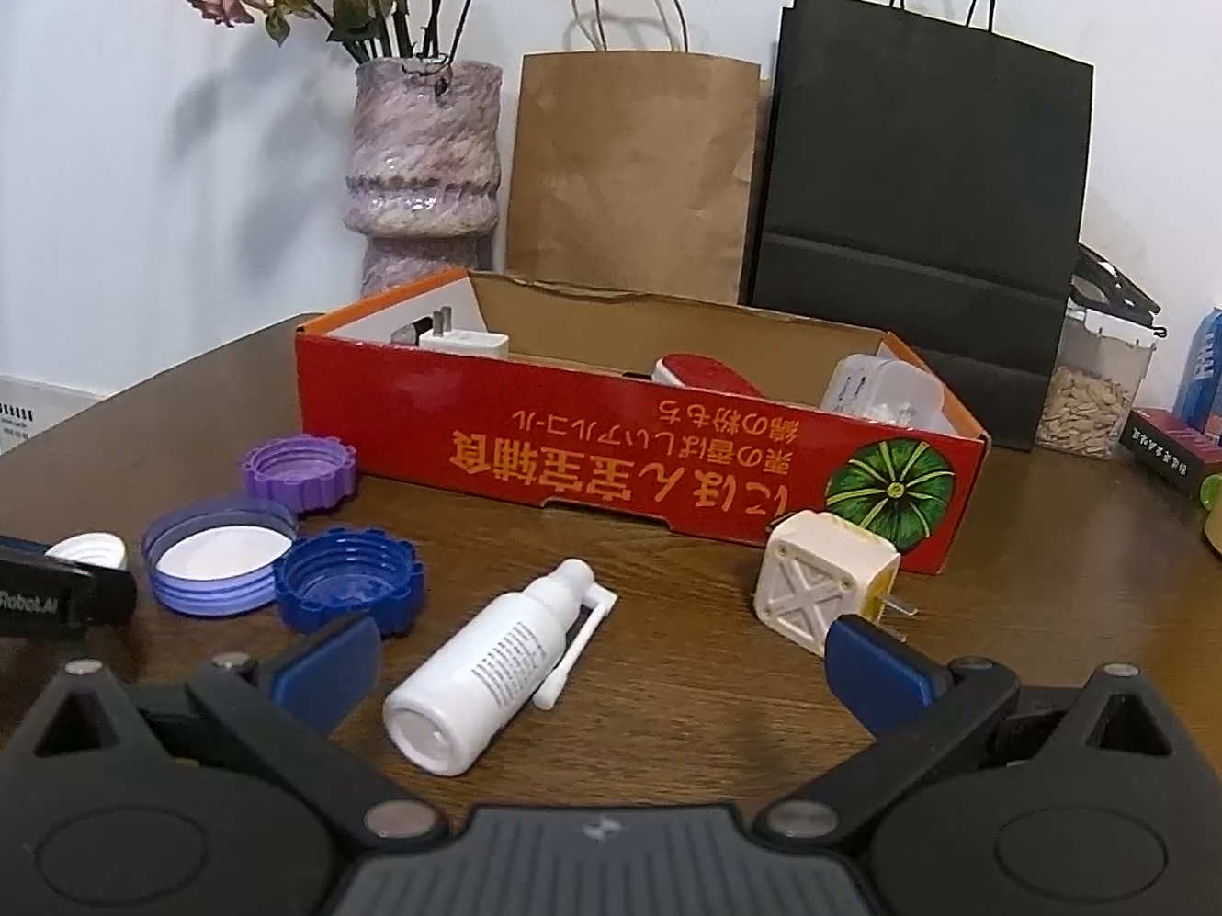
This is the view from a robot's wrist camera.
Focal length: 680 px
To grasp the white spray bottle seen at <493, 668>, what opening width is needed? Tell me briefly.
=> To grasp the white spray bottle seen at <493, 668>, the gripper must open about 28 millimeters.
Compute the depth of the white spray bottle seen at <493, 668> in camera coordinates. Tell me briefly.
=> Looking through the camera, the white spray bottle seen at <493, 668> is about 178 millimeters away.
